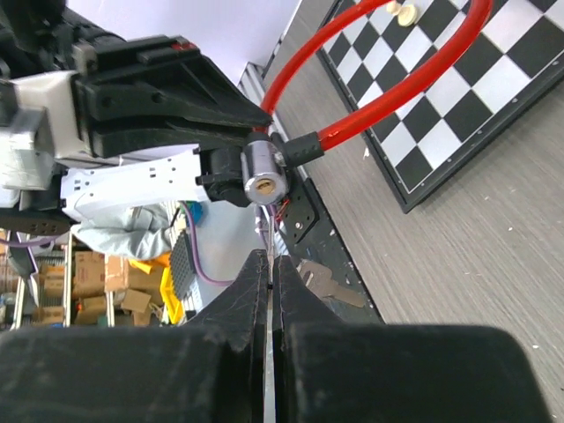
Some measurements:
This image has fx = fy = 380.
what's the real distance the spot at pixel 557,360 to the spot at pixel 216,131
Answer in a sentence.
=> That's roughly 31.0 centimetres.
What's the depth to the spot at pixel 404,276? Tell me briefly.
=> Approximately 41.2 centimetres.
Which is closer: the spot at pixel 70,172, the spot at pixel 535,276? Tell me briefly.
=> Looks like the spot at pixel 535,276.
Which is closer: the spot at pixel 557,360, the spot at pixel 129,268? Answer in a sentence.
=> That would be the spot at pixel 557,360.
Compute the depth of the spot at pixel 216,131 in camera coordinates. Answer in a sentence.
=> I'd say 28.1 centimetres.
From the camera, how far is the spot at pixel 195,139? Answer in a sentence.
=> That's 28.3 centimetres.
